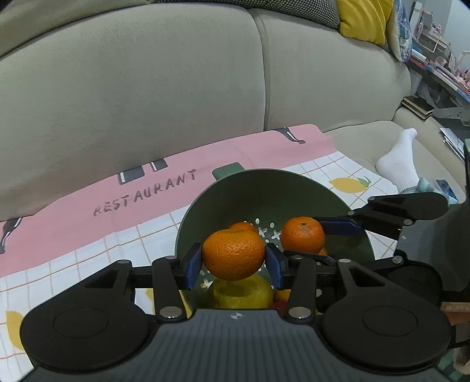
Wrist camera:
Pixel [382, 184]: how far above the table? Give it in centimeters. 1.7 cm
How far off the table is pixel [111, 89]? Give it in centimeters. 12.2 cm
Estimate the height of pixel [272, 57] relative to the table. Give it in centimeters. 13.6 cm
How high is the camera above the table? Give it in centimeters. 23.8 cm
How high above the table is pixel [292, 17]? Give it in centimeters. 23.3 cm
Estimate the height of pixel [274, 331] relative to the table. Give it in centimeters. 17.4 cm
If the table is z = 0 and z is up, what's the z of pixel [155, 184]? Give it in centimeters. 0.0 cm
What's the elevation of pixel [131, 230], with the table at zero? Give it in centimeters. 0.0 cm
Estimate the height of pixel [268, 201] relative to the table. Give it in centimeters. 3.7 cm
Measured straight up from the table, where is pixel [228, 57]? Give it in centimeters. 13.8 cm
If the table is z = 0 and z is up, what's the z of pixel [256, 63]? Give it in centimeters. 12.5 cm
